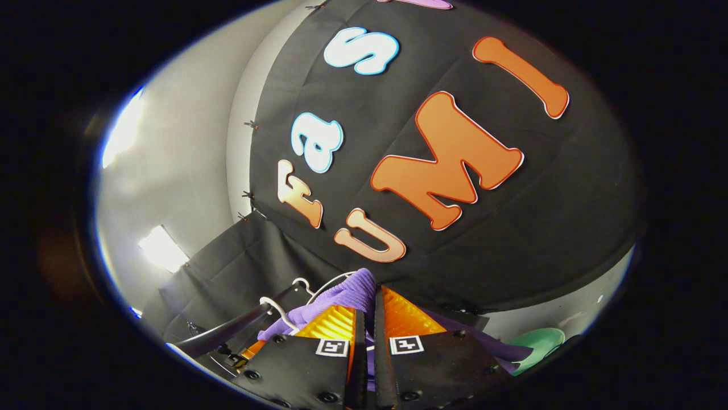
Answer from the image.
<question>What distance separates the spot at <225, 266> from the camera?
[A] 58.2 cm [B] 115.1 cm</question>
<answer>A</answer>
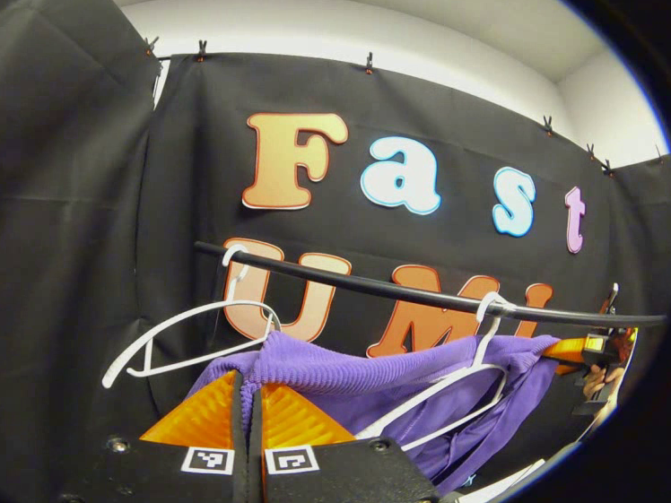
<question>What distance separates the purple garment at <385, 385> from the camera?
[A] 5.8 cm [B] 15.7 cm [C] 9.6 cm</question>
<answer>B</answer>
